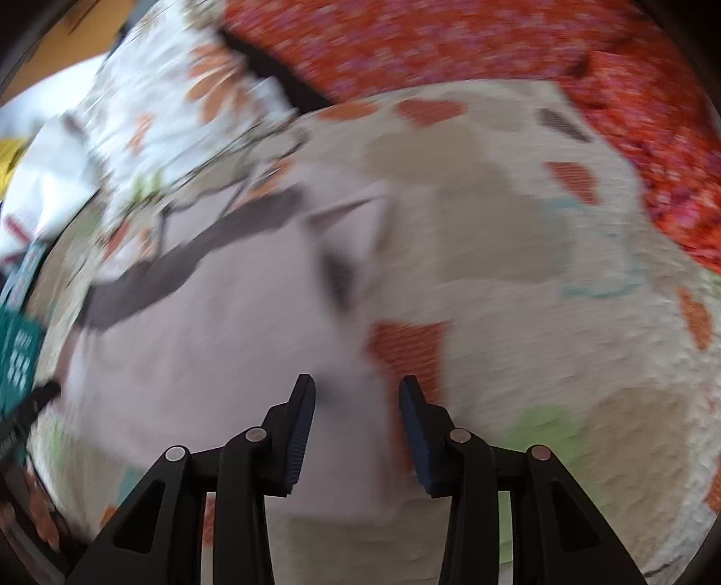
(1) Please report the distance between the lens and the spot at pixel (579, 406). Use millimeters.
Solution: 111 millimeters.
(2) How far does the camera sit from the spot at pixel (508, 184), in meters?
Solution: 0.190 meters.
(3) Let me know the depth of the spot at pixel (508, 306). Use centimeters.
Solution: 15.0 centimeters.
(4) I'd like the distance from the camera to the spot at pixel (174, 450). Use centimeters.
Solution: 6.4 centimeters.
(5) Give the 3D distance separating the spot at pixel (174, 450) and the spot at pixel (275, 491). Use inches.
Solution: 1.3 inches.
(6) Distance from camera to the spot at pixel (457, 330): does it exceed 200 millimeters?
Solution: No.
